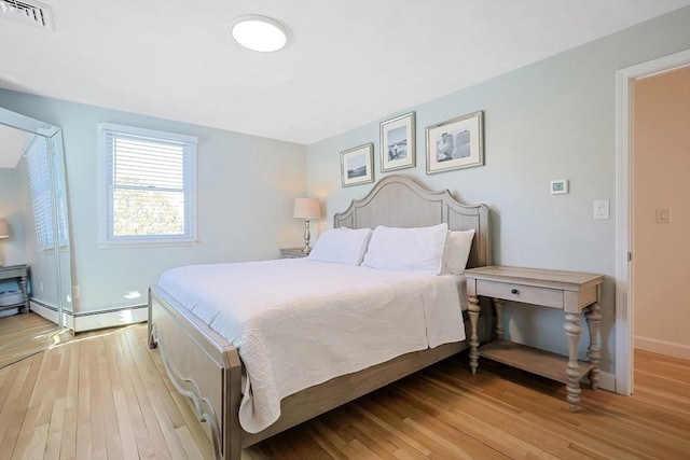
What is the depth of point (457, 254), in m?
2.512
